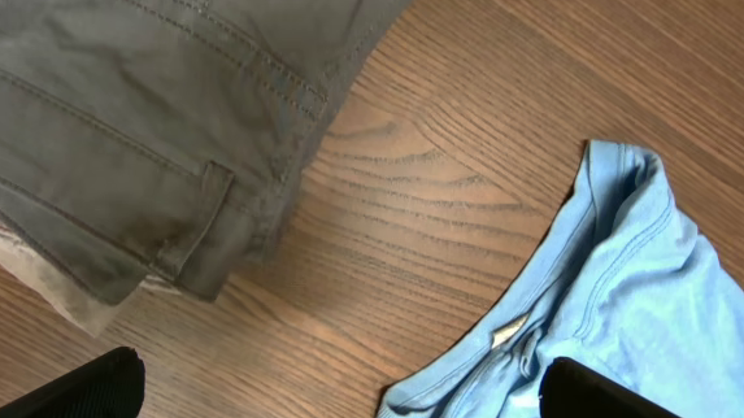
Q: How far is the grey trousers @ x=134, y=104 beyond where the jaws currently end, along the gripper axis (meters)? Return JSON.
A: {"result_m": 0.087}
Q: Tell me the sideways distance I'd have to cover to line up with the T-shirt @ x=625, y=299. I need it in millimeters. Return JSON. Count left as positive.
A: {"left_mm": -171}
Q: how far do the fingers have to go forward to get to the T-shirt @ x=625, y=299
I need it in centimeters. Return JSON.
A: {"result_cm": 13.8}
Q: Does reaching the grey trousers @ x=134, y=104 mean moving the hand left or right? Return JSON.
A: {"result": "left"}
